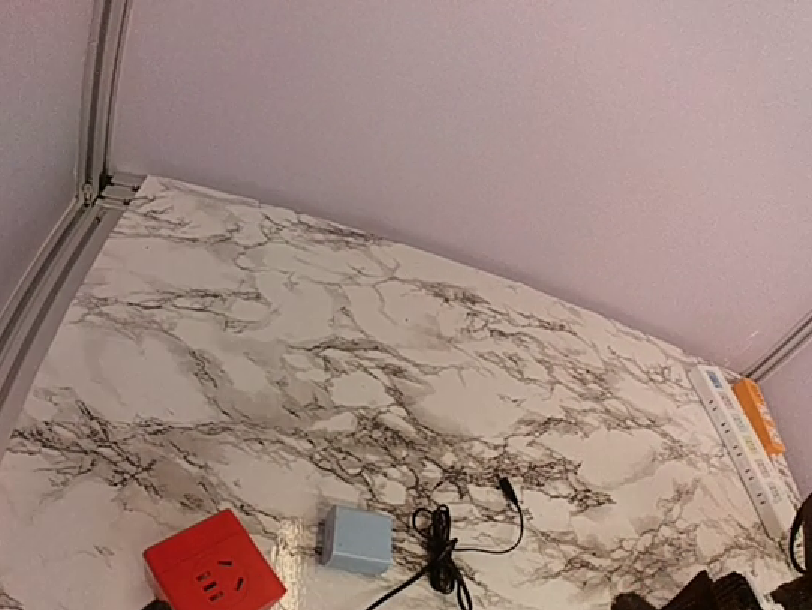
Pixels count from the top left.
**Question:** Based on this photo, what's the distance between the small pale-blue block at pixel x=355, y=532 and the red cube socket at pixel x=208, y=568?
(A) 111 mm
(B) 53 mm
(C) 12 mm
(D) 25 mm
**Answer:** (A)

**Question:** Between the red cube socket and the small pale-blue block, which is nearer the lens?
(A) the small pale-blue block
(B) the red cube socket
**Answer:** (B)

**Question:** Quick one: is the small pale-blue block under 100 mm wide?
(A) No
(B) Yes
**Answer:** (B)

